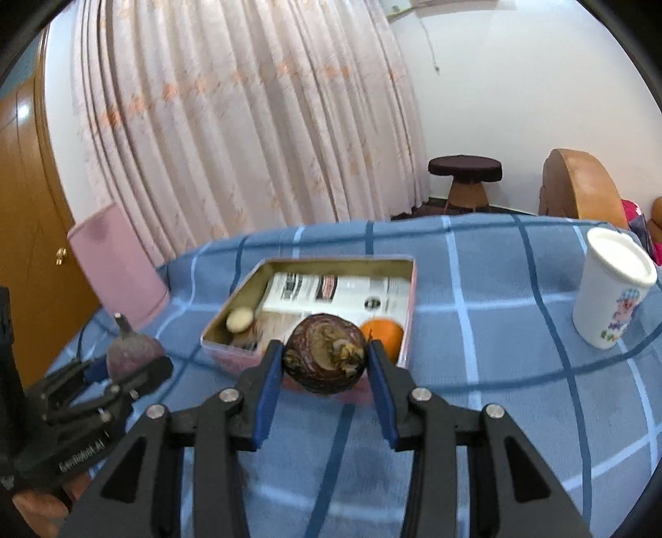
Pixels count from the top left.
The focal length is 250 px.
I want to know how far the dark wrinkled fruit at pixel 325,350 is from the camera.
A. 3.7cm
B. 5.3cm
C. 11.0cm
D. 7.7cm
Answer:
C.
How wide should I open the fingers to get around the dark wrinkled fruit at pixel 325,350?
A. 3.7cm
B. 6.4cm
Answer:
A.
